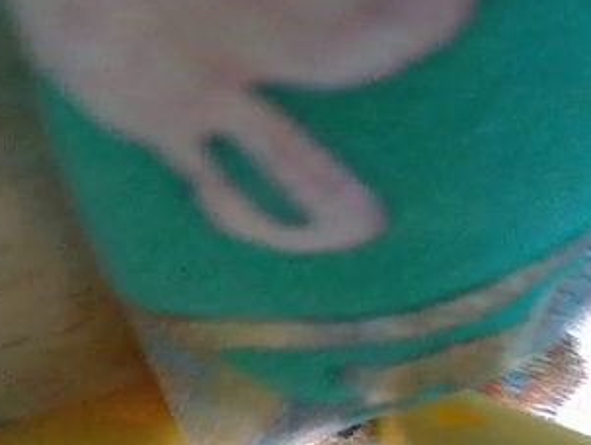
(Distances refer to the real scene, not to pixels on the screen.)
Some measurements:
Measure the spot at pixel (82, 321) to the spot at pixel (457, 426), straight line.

0.039 m

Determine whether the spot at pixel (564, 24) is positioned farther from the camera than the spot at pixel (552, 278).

no

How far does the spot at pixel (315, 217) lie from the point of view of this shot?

0.064 m

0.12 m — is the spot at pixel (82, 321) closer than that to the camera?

yes

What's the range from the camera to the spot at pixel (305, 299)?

0.071 m

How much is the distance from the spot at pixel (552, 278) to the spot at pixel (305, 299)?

0.027 m

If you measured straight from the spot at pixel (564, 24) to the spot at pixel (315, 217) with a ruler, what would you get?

0.025 m

